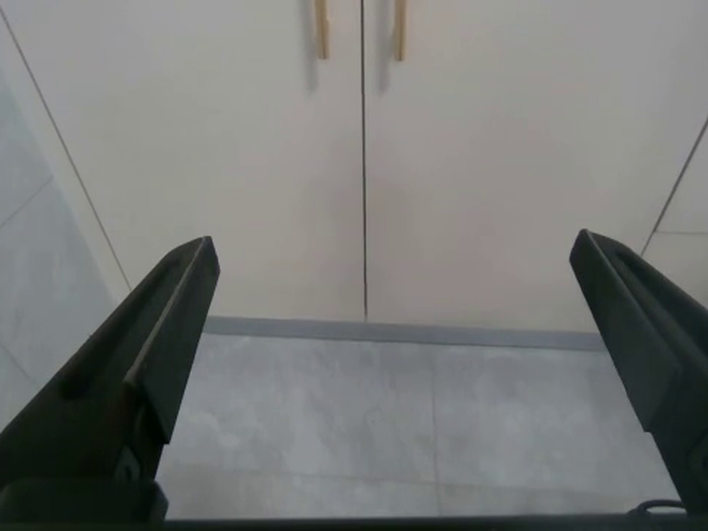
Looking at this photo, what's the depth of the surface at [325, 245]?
I'd say 75.4 cm.
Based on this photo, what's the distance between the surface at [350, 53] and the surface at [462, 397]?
Estimated: 62.0 cm.
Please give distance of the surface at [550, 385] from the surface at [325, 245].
Estimated: 50.4 cm.
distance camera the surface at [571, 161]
It's 62.6 cm away.
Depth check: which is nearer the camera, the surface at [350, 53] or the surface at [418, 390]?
The surface at [350, 53] is nearer the lens.
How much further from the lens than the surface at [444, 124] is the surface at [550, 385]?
28.5 cm behind.
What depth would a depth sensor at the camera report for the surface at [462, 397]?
88.0 cm or so.
